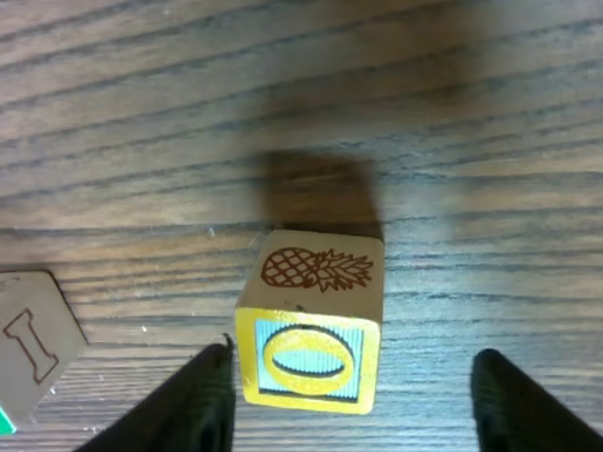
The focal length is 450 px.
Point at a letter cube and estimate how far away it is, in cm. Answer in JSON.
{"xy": [308, 316], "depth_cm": 9.3}
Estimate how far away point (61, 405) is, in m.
0.15
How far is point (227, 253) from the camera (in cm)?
12.1
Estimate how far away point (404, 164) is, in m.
0.11
